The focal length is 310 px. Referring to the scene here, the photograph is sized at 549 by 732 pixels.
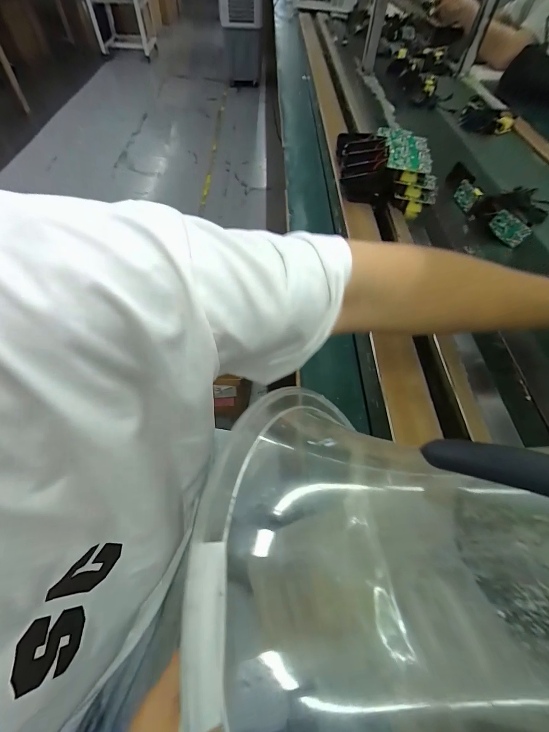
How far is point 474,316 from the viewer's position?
0.270 meters

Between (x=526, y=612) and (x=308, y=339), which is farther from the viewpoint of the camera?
(x=308, y=339)

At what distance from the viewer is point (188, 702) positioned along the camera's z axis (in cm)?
7.3

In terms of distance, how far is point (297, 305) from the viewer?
0.701ft

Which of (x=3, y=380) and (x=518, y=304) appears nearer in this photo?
(x=3, y=380)

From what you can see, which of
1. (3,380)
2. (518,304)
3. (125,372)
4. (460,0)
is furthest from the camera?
(460,0)

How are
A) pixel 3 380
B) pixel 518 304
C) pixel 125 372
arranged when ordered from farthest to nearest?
pixel 518 304, pixel 125 372, pixel 3 380

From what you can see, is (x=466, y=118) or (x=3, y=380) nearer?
(x=3, y=380)

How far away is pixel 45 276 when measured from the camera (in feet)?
0.425

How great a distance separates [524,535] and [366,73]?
1475 millimetres

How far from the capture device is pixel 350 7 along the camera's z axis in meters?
1.642

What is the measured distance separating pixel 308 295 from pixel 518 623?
0.598ft

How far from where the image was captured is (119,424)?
0.611ft

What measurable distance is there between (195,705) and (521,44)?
6.000 feet

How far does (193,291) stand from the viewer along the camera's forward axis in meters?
0.173

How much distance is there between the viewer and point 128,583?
291 mm

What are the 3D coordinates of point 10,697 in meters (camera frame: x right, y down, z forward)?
(-0.160, 0.201, 0.187)

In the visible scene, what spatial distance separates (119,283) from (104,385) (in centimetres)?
5.5

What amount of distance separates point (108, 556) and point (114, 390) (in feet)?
0.588

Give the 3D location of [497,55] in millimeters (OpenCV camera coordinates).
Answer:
(836, -1161, 1155)

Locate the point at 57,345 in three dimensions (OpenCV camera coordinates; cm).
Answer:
(-9.7, -0.9, 13.8)

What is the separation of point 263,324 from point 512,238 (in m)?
0.596

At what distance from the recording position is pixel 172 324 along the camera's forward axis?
0.171 meters
